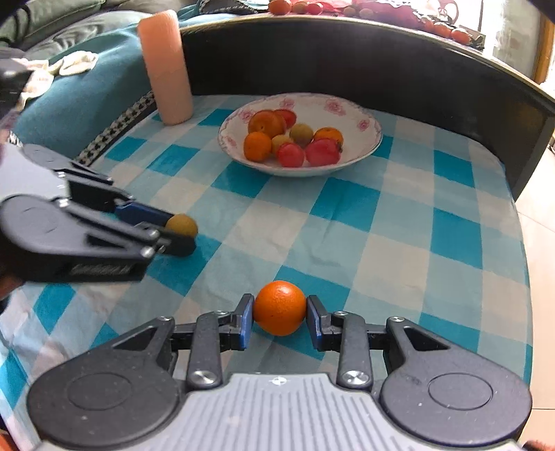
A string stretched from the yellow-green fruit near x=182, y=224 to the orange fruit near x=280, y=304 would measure 10 cm.
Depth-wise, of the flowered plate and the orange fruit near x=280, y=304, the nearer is the orange fruit.
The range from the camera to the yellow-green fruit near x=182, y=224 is 19 cm.
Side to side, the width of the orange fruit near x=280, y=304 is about 3 cm.
